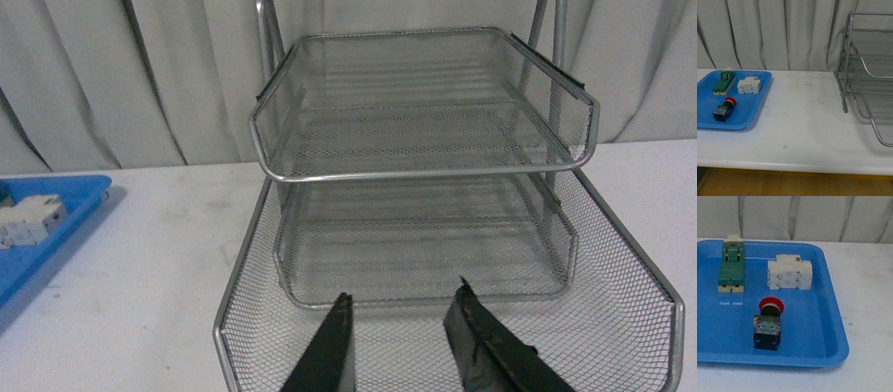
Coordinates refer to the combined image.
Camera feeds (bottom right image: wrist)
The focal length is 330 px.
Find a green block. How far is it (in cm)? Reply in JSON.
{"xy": [731, 273], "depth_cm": 57.2}
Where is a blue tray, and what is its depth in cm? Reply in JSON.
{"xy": [698, 330], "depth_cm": 48.6}
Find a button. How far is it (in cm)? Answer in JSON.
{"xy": [769, 324], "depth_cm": 45.4}
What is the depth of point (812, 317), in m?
0.515
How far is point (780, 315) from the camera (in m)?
0.516
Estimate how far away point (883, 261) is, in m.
0.668
